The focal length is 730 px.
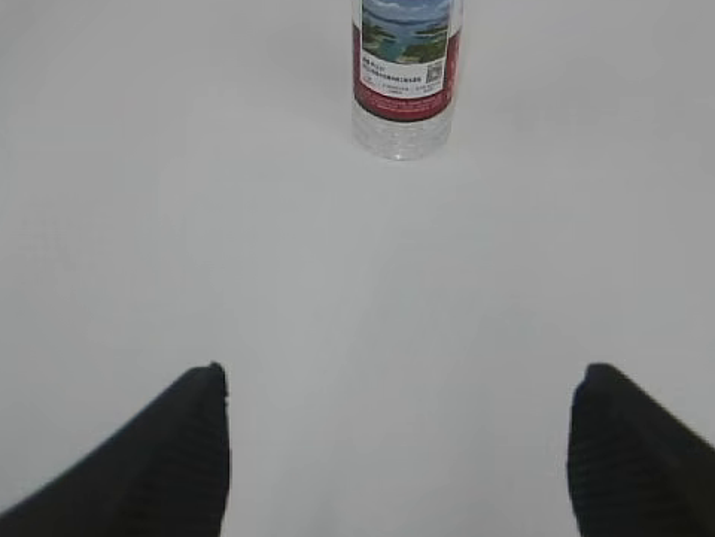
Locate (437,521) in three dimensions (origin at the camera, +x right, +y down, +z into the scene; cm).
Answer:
(3.5, 11.1, 32.7)

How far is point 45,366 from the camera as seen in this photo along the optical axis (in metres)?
0.37

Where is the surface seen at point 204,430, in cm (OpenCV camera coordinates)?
(-2.1, 2.3, 10.5)

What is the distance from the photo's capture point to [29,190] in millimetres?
436

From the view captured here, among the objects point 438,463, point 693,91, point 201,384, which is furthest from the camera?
point 693,91

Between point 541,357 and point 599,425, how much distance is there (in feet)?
0.92

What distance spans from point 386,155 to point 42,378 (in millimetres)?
225

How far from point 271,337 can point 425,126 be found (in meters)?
0.16

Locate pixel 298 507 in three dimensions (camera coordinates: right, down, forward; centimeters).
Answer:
(-2.6, 10.5, 33.1)

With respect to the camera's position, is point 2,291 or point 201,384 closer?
point 201,384

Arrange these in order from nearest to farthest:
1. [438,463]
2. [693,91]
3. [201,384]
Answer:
[201,384] → [438,463] → [693,91]

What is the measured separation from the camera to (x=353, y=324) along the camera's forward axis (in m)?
0.39

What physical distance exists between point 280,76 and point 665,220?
0.27 meters

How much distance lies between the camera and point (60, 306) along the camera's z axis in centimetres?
39.1

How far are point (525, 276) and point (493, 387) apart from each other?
71 millimetres

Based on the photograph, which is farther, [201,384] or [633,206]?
[633,206]

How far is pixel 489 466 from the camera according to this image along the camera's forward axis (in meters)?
0.34

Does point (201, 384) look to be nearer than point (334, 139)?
Yes

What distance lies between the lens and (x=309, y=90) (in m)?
0.49

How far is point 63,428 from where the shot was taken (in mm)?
353

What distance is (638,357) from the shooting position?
0.37 meters

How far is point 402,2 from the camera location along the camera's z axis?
36.6 centimetres

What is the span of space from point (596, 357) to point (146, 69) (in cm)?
34.4
